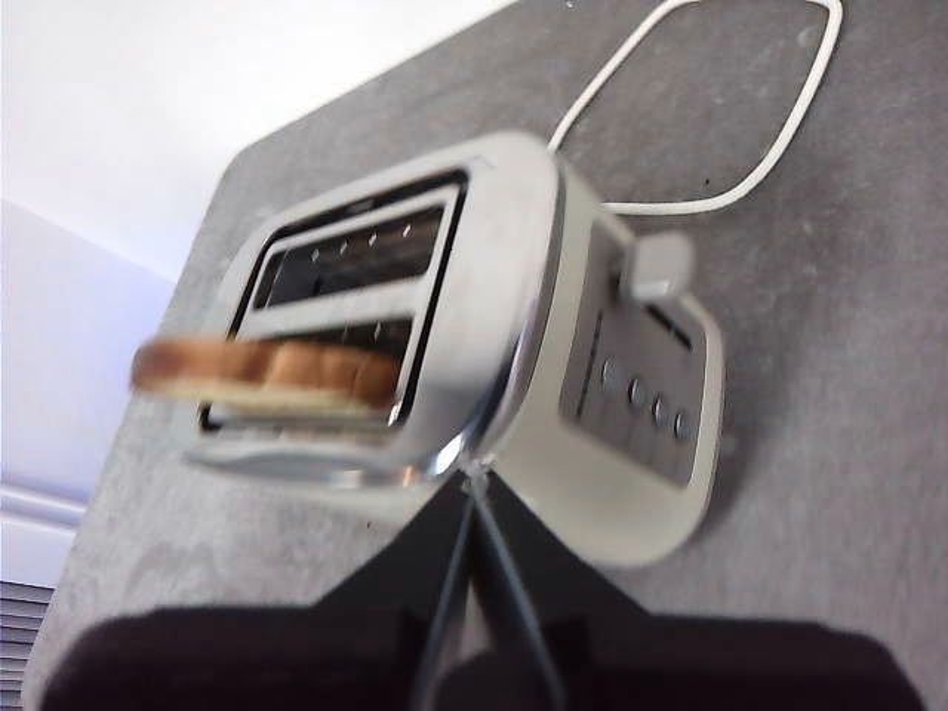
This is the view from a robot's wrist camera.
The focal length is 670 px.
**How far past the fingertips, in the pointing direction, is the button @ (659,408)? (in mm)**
146 mm

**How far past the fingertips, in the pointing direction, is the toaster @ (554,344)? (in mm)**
108 mm

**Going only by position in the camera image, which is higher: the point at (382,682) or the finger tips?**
the finger tips

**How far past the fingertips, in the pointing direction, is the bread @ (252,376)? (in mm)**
110 mm

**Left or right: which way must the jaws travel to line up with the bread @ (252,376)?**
left

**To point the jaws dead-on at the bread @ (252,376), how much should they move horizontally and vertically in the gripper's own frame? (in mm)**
85 mm left; 24 mm down

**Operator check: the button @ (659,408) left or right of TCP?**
right

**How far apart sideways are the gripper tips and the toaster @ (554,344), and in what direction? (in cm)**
2.5 cm right

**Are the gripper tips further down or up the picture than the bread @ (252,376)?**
down

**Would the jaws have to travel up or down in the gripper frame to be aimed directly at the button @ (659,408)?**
down

